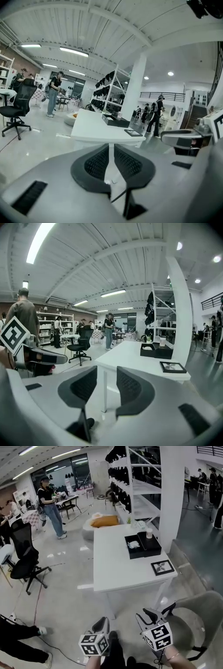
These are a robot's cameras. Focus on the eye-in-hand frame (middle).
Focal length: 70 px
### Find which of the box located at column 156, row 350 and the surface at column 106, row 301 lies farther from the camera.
the surface at column 106, row 301

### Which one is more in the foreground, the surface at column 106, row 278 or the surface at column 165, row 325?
the surface at column 106, row 278

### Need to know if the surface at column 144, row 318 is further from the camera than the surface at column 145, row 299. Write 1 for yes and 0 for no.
1

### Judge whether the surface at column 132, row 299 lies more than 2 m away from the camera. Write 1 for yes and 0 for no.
1

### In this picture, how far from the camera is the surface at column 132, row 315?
5.25 m

